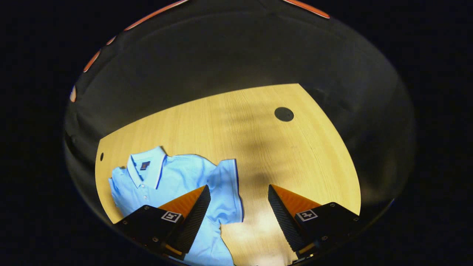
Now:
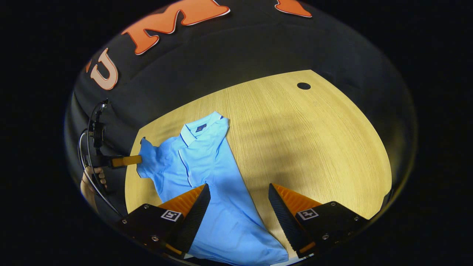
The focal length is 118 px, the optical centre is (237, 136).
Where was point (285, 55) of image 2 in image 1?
[267, 63]
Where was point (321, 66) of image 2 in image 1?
[313, 82]
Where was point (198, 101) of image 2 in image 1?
[150, 118]
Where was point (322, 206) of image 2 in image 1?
on the gripper
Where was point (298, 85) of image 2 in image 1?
[277, 112]
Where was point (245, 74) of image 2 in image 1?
[206, 87]
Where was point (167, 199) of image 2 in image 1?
hidden
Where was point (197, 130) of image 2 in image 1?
[142, 166]
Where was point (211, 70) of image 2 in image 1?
[160, 82]
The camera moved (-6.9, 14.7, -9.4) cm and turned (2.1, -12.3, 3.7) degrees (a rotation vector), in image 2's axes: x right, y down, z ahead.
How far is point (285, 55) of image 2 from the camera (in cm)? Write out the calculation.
In image 1: (267, 63)
Lens distortion: too large to triangulate
Depth ≈ 35.4 cm
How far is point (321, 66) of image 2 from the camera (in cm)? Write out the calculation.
In image 1: (313, 82)
Lens distortion: too large to triangulate
Depth ≈ 36.3 cm
